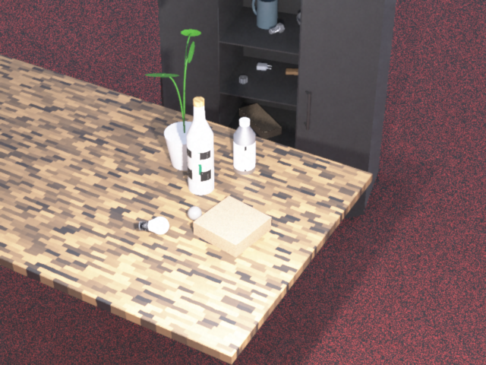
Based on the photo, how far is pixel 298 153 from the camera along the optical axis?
3004 millimetres

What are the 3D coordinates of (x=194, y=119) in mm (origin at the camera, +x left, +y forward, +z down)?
(134, 2715, -176)

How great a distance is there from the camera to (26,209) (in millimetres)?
2785

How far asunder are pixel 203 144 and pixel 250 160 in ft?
0.69

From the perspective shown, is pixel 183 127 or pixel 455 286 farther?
pixel 455 286

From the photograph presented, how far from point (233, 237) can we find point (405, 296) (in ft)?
3.72

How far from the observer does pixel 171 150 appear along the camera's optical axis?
2892 millimetres

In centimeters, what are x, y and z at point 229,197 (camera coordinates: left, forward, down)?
(3.7, 275.9, 4.2)

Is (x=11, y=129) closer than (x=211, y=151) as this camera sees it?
No

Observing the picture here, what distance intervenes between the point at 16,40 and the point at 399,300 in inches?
101.18

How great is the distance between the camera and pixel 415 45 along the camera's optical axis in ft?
16.43

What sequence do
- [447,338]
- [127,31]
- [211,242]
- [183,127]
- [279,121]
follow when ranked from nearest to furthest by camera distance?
[211,242]
[183,127]
[447,338]
[279,121]
[127,31]

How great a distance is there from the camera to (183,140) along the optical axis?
9.420 ft

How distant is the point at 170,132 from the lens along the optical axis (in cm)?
290.3

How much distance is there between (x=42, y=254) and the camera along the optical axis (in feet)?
8.63

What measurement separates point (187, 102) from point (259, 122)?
16.48 inches

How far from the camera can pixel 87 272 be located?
2575 millimetres
